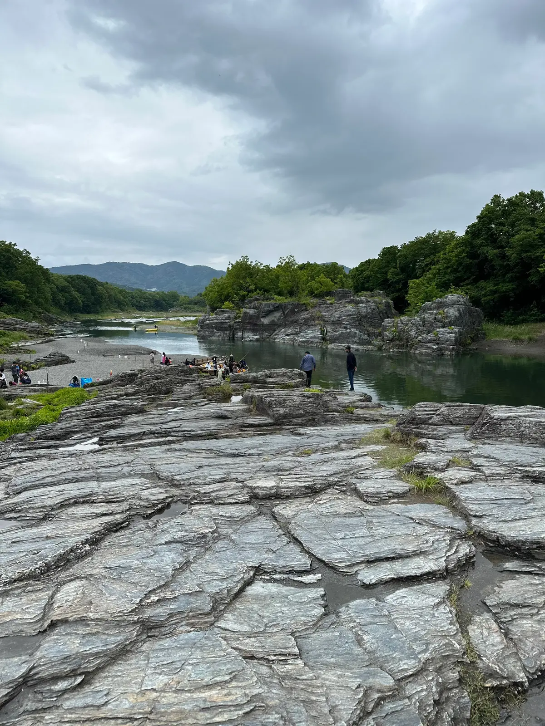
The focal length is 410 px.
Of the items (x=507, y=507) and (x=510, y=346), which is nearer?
(x=507, y=507)

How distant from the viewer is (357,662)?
6.05 m

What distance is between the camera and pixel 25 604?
7234 millimetres

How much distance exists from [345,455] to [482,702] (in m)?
9.69

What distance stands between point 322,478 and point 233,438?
683cm

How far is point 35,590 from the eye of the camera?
7672mm

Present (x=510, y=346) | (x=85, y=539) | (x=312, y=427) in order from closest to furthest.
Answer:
(x=85, y=539) < (x=312, y=427) < (x=510, y=346)

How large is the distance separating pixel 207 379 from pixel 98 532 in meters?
22.4

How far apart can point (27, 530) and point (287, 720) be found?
825 cm

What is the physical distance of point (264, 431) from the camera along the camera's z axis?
2000 cm

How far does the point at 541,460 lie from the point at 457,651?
8615mm

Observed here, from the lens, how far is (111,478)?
13883 mm

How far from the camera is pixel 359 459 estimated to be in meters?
14.7

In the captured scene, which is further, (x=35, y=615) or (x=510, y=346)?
(x=510, y=346)

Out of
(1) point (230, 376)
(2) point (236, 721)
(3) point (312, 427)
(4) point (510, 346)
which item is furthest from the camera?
(4) point (510, 346)

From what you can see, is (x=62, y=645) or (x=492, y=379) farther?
(x=492, y=379)

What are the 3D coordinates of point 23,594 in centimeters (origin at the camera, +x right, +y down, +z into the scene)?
(-461, 430, 756)

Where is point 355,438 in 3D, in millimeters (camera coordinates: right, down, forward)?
(3631, 3313, 17875)

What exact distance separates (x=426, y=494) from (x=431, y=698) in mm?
6404

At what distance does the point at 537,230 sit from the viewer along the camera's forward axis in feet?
262

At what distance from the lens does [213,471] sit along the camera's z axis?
555 inches

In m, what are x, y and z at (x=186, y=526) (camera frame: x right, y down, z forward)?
(-2.10, 4.00, 9.97)

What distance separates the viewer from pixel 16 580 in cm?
802
